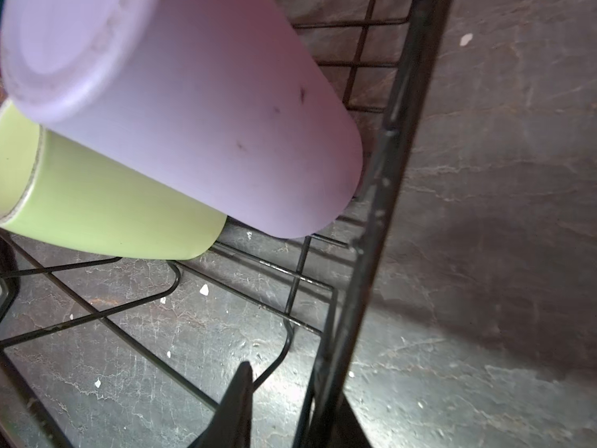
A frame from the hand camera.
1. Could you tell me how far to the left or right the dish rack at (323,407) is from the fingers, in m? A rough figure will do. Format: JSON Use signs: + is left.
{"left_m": -0.01}
